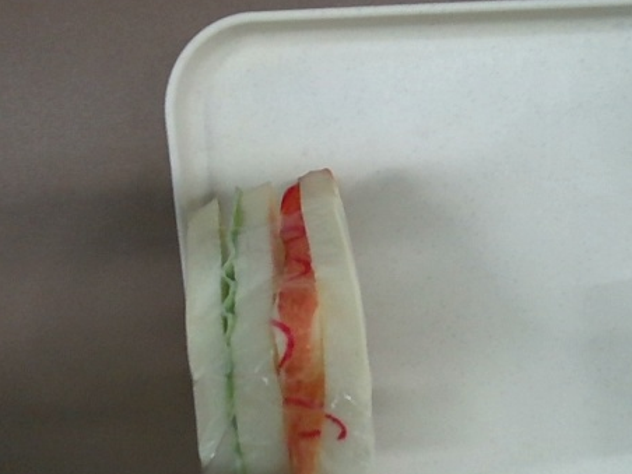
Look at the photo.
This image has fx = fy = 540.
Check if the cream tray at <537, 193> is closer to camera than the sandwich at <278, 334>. no
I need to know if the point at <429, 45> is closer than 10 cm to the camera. no
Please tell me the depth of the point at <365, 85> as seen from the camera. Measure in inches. I'd estimate 7.9 in.
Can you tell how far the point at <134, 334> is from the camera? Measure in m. It's 0.225 m away.
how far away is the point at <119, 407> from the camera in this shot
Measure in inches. Maybe 9.1 in.
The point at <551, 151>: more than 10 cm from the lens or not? yes
